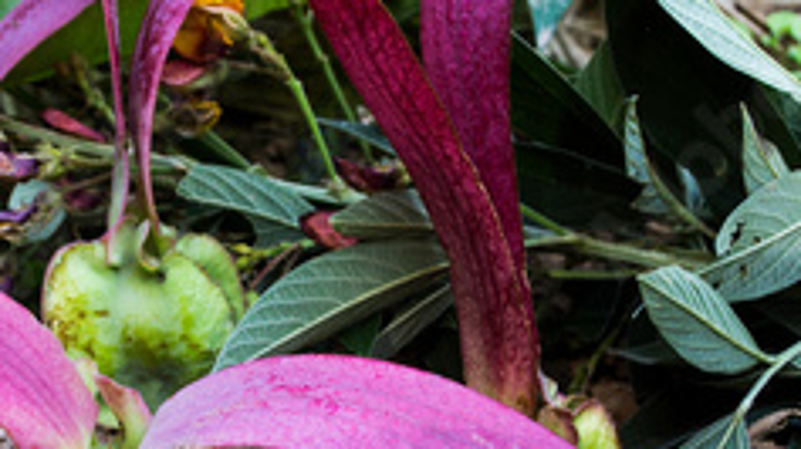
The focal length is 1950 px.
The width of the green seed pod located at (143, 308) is 1.0 inches.
